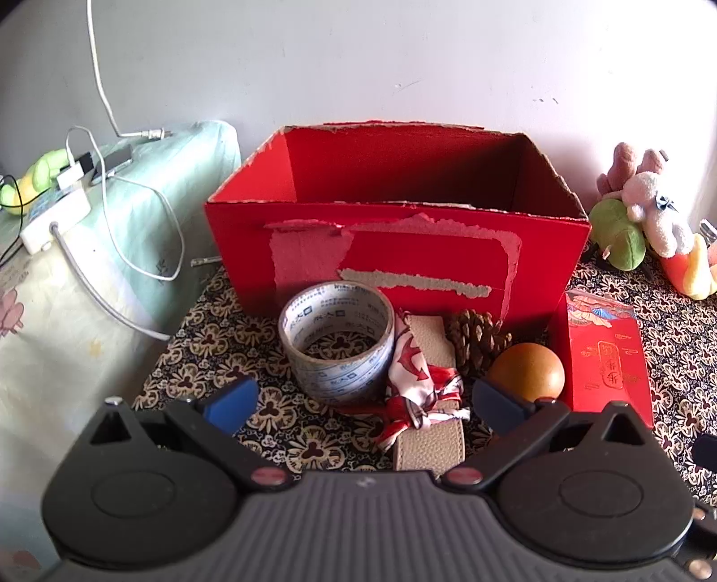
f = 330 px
To centre the pine cone @ [476, 338] in the shot, which way should the camera pan, left or right?
Options: right | left
right
Which is horizontally closer to the image's right edge, the pine cone @ [476, 338] or the tape roll @ [339, 305]?
Options: the tape roll | the pine cone
the pine cone
